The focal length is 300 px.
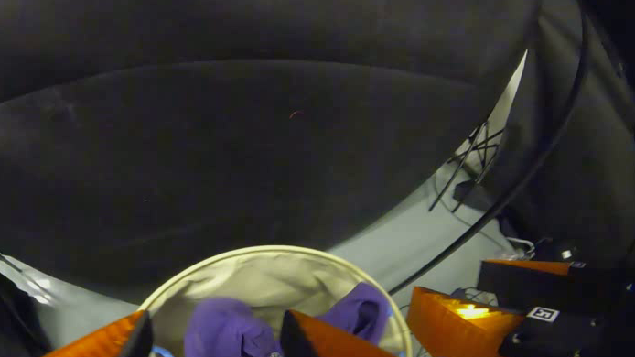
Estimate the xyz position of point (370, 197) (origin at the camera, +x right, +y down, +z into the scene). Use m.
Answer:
(0.122, 0.046, 0.661)

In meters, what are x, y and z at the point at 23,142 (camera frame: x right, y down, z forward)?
(-0.348, -0.060, 0.218)

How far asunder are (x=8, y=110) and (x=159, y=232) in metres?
0.357

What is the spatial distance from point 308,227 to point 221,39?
485mm

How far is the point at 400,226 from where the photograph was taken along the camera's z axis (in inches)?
44.92

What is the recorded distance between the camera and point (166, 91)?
0.304m

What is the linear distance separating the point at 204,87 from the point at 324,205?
378 mm

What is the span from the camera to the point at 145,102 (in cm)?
29.8

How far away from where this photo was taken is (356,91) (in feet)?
1.405

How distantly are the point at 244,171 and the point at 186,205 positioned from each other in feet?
0.401

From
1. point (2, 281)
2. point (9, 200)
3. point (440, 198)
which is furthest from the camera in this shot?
point (440, 198)

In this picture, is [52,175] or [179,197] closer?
[52,175]

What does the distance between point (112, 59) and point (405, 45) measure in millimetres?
406

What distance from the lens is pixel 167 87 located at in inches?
11.83

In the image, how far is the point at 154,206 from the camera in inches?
16.43

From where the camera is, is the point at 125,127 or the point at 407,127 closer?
the point at 125,127

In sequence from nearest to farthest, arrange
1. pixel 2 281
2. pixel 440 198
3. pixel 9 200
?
pixel 9 200
pixel 2 281
pixel 440 198

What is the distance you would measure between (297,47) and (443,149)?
0.457 metres

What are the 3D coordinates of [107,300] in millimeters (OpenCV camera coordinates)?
(-575, 413, 610)

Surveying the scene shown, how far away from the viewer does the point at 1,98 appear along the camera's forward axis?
0.558 feet

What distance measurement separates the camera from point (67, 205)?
31.4 cm

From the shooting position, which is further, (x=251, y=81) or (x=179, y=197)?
(x=179, y=197)

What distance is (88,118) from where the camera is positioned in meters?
0.262
